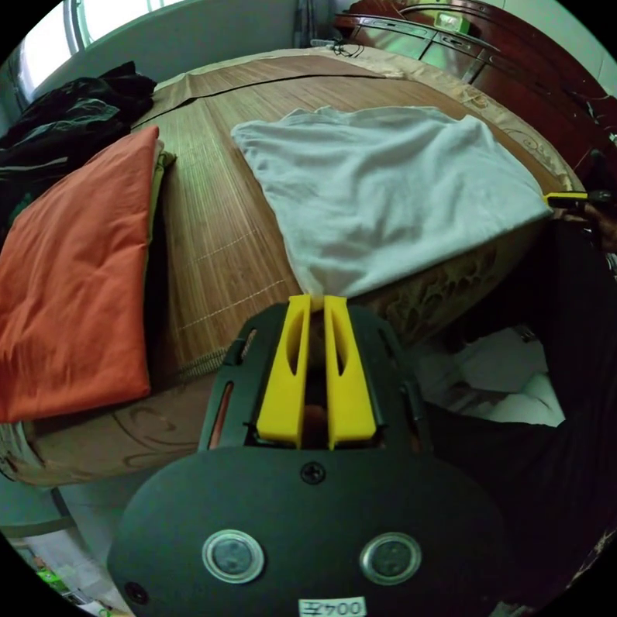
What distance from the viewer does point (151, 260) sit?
23.9 centimetres

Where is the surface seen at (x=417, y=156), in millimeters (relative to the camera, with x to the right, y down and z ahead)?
(211, -293, 332)

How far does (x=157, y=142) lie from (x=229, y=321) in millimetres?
383

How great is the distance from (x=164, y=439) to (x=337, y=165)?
0.46 meters

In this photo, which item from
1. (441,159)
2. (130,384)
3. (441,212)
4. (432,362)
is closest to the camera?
(130,384)

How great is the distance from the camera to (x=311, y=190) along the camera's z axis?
0.27 metres

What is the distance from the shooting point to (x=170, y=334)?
0.21 meters

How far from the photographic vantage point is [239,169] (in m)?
0.31

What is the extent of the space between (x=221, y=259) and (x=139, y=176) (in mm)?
190

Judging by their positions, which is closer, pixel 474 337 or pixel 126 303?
pixel 126 303

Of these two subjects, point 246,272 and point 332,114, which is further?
point 332,114

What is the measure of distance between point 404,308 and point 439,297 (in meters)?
0.07

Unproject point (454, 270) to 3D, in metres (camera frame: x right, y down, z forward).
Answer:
(0.201, -0.051, 0.260)

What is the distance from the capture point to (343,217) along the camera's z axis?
253 mm

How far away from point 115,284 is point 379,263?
27.9 cm

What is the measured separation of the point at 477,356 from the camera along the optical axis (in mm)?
819

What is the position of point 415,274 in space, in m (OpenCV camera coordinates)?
(0.129, -0.040, 0.242)

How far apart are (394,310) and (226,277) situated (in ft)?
0.64

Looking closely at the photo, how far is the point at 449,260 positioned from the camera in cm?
25.1

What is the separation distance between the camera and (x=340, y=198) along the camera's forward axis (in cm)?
26.5

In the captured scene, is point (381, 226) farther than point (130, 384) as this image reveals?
Yes

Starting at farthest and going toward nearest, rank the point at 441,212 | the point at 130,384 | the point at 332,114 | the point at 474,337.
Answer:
the point at 474,337
the point at 332,114
the point at 441,212
the point at 130,384

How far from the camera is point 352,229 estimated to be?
244mm
